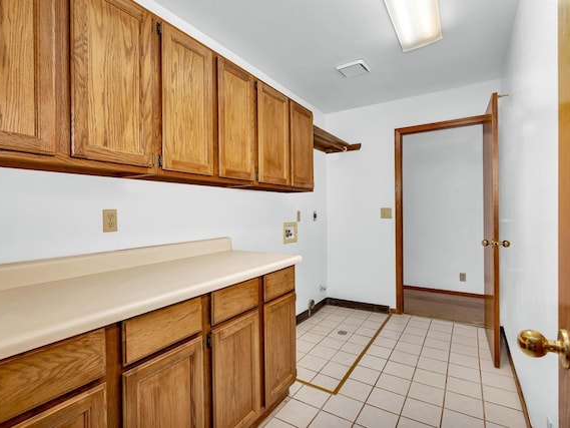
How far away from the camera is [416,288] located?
4.37 metres

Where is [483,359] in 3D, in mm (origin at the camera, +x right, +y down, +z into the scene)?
(1550, 1138, 2413)

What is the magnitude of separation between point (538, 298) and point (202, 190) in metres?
1.95

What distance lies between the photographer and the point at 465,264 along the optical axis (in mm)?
4054

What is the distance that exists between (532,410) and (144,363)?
77.0 inches

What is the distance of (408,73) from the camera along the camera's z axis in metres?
2.74

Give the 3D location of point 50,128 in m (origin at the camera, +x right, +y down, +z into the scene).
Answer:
(-0.85, -0.31, 1.06)

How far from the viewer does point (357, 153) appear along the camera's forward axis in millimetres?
3605

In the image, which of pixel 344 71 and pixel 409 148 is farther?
pixel 409 148

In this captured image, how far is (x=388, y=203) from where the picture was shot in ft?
11.2

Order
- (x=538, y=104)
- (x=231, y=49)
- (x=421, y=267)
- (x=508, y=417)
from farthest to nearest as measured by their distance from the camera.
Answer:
(x=421, y=267), (x=231, y=49), (x=508, y=417), (x=538, y=104)

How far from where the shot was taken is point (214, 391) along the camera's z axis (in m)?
1.34

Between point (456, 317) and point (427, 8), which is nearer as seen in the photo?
point (427, 8)

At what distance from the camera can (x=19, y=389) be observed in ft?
2.47

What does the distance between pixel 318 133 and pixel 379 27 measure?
1108 mm

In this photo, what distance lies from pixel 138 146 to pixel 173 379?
100 centimetres

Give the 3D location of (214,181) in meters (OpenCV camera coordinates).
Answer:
(-0.42, -0.19, 1.78)

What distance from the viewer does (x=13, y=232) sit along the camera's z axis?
1.21 m

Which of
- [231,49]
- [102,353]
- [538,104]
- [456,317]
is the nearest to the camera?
[102,353]

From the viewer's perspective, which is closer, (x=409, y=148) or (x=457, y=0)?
(x=457, y=0)

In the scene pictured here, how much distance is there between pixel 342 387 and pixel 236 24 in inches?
99.8

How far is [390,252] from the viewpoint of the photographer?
11.2ft

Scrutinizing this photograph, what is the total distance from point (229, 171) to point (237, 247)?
0.76 m
